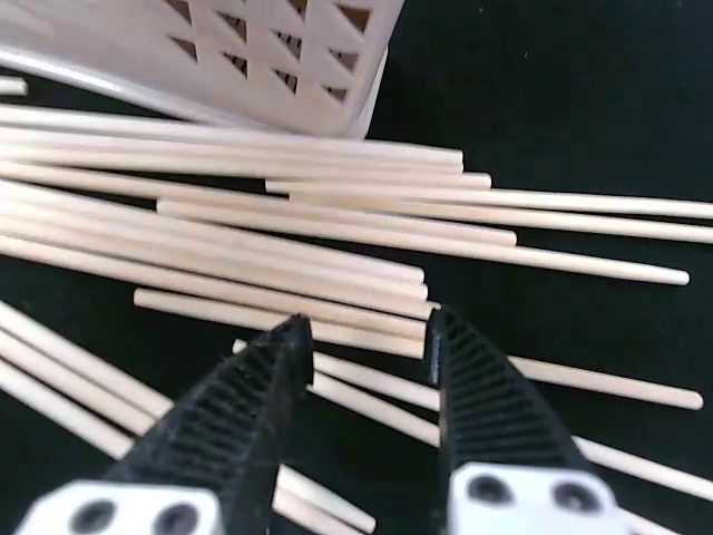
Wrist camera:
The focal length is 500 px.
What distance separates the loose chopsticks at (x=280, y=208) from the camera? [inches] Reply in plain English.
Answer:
About 7 inches.
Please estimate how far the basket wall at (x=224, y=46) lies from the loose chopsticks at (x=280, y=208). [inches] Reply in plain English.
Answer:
2 inches or so.
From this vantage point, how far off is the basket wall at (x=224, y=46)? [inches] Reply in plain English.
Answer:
Roughly 6 inches from the viewpoint.
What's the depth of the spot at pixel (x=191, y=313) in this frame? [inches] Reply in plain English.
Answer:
It's roughly 6 inches from the lens.
